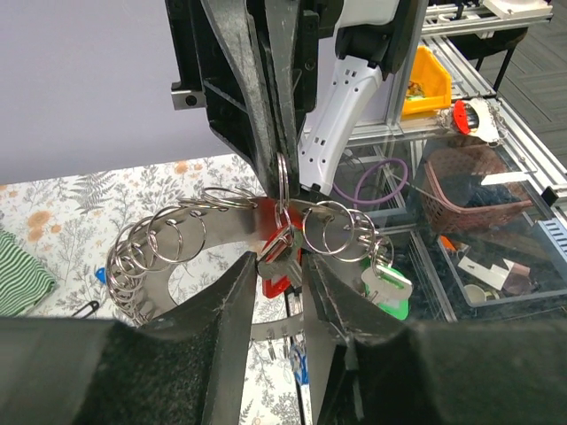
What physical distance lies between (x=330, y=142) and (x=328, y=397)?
445 mm

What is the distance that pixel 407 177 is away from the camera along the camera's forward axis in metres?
0.707

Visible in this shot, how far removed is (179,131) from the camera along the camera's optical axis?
0.777 m

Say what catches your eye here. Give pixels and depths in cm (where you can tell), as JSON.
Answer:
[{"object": "red-tagged key", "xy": [271, 282]}, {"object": "coiled metal keyring", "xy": [160, 243]}, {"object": "green plastic-tagged key", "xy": [395, 305]}, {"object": "red plastic-tagged key", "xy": [274, 248], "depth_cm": 14.2}, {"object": "small metal ring", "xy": [282, 176]}]

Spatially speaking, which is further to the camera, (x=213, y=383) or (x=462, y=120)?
(x=462, y=120)

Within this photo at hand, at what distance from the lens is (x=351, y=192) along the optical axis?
691 millimetres

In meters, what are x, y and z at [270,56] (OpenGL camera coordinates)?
(-0.006, 0.061, -0.130)

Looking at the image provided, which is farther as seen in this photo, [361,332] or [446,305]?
[446,305]

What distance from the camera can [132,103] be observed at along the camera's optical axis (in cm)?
70.8

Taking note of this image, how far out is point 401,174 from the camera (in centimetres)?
71.0

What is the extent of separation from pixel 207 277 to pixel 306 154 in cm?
26.7

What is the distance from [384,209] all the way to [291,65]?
1.838 feet

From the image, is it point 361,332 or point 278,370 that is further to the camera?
point 278,370

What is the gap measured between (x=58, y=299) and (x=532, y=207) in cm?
86.4

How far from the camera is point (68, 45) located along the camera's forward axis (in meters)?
0.607

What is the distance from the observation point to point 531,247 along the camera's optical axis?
0.588 meters

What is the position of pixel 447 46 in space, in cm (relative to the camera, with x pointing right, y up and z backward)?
(48.4, 51.0, -101.8)

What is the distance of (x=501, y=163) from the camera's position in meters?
0.716
